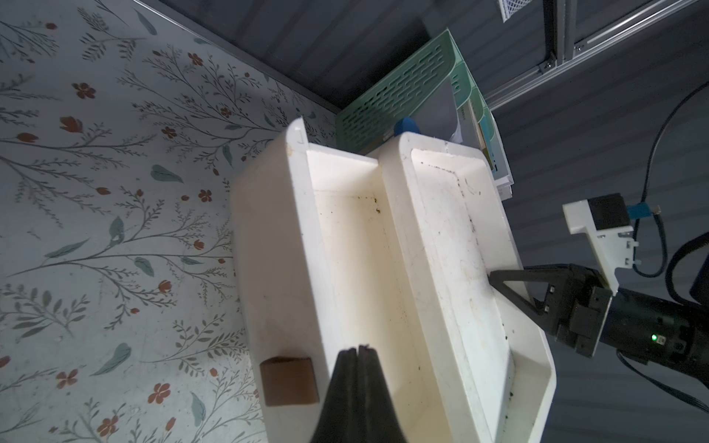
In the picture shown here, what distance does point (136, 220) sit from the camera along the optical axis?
0.258 m

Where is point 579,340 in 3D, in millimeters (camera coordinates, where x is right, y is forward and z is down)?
(222, 244, 110)

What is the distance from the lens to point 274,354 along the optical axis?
5.50 inches

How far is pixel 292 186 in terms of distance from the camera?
129mm

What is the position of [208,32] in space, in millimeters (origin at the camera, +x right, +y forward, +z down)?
(-233, 398, -284)

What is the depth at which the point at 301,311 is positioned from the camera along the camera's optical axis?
0.410 ft

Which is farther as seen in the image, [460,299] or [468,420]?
[460,299]

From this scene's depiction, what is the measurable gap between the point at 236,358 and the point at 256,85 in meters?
0.398

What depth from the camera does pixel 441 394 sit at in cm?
17.7

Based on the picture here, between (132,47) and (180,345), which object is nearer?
(180,345)

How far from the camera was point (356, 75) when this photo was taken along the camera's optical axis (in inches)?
22.03

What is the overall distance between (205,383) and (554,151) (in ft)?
2.691

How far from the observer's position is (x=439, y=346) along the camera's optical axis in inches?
6.95

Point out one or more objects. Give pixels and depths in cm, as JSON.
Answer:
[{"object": "brown handle", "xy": [289, 379], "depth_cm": 12.6}]

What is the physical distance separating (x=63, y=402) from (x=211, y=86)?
14.26 inches

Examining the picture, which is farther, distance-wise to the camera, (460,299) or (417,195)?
(460,299)

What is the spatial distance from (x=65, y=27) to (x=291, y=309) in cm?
37.4

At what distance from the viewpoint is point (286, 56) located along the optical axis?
48.4 centimetres
